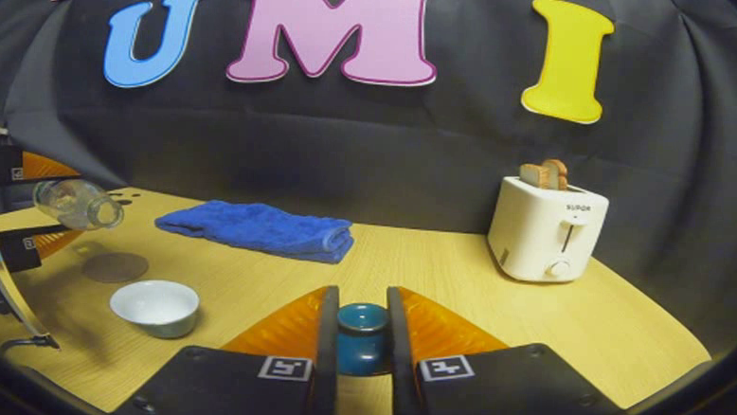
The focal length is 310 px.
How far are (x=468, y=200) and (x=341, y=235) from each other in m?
0.247

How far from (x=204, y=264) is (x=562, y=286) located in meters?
0.510

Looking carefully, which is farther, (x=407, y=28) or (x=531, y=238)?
(x=407, y=28)

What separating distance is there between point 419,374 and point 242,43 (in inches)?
25.67

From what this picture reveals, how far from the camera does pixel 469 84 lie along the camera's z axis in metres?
0.467

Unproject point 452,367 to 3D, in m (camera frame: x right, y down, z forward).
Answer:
(0.023, 0.051, 0.071)

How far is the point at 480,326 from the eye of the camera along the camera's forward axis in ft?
0.927

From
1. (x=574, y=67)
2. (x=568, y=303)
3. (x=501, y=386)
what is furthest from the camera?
(x=574, y=67)

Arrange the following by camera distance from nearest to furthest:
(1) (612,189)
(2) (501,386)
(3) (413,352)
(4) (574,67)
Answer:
(2) (501,386) < (3) (413,352) < (4) (574,67) < (1) (612,189)

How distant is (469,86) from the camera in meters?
0.469

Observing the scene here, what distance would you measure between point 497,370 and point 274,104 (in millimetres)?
573

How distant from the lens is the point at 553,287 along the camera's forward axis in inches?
13.98

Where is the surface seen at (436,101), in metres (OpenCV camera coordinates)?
(0.120, -0.207, 0.487)

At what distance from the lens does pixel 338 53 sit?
475 millimetres

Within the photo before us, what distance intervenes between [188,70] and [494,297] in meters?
0.745

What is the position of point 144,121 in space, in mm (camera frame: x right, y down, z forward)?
(-547, -223, 557)

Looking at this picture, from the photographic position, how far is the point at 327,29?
46.4 cm

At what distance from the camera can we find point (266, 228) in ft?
1.637

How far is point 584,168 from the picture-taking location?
1.561 feet

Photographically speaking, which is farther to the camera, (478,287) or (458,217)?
(458,217)

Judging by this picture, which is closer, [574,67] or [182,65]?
[574,67]

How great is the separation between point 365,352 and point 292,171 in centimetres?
50.3

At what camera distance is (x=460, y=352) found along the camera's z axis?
85 mm
